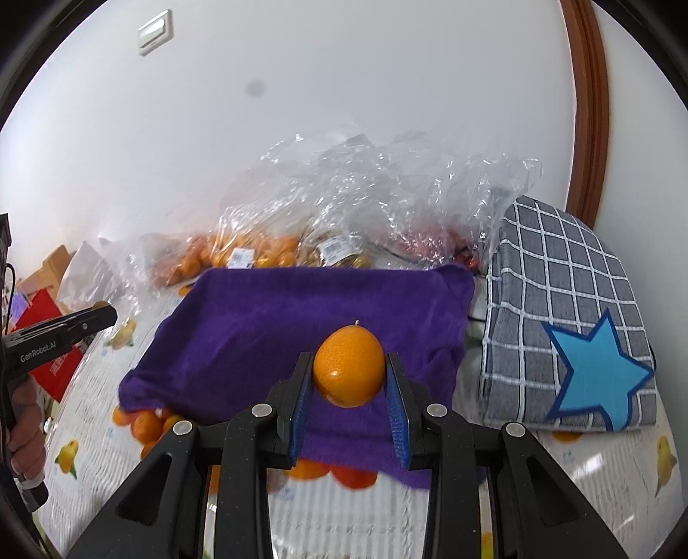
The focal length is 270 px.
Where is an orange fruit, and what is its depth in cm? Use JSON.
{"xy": [349, 360], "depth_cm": 10.4}
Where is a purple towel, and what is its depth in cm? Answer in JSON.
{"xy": [237, 334], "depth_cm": 29.7}
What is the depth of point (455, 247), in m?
0.31
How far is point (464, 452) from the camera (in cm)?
5.4
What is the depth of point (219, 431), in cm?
6.7
